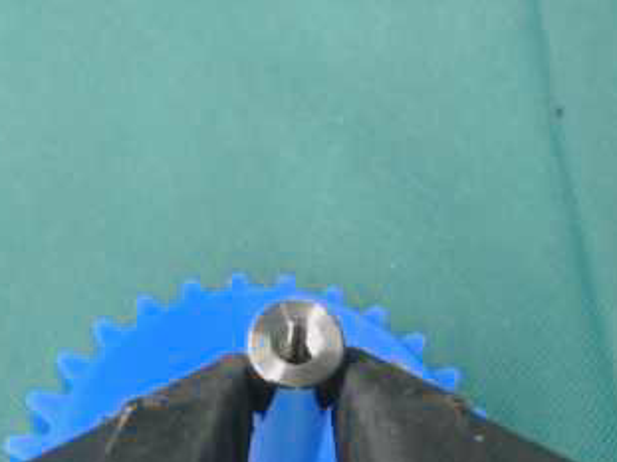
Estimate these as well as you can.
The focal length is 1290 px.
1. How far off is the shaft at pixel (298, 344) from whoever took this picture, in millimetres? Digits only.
157
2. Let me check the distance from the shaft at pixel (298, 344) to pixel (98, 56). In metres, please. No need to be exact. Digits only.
0.15
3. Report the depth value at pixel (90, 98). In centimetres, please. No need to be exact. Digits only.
29
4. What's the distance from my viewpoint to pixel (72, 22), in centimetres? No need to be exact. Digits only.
30
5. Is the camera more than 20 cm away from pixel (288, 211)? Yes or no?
Yes
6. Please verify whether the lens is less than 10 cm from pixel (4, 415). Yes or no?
No
